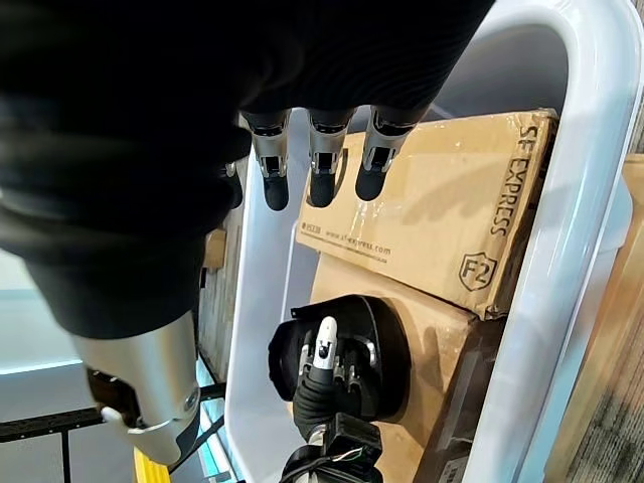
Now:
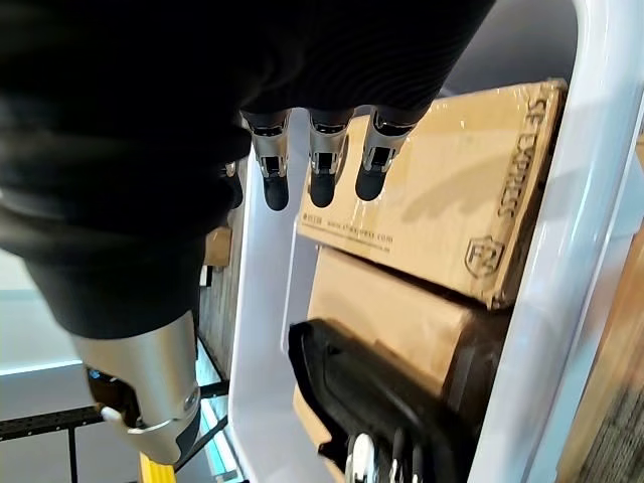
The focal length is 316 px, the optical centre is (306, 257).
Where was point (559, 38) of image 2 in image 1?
[551, 70]
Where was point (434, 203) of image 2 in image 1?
[430, 219]
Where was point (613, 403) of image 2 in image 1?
[598, 407]
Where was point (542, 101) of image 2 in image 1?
[534, 128]
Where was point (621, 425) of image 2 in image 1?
[606, 427]
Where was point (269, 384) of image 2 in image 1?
[265, 388]
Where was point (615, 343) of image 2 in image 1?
[600, 350]
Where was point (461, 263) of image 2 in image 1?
[455, 276]
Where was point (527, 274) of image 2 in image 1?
[518, 292]
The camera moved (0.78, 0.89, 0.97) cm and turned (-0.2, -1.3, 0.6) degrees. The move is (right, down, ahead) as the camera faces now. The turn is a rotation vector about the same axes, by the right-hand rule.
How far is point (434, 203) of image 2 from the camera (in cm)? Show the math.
Same point in image 1: (430, 219)
Lens distortion: small
Corrected for the turn = (430, 219) rotated by (0.2, 1.3, -0.6) degrees = (438, 216)
Disparity in y = 216 - 203 = 13 px
Pixels from centre = 216 - 257 = -41 px
Depth = (focal length × move down - pixels from centre × move ahead) / disparity = (316 × 0.89 - (-41) × 0.97) / 13 = (281.24 - (-39.77)) / 13 = 321.01 / 13 = 24.7 cm
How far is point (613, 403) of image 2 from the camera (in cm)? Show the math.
Same point in image 1: (598, 407)
Lens distortion: small
Corrected for the turn = (598, 407) rotated by (0.2, 1.3, -0.6) degrees = (613, 406)
Disparity in y = 406 - 403 = 3 px, too small to triangulate
Estimated depth ≈ 54.0 cm
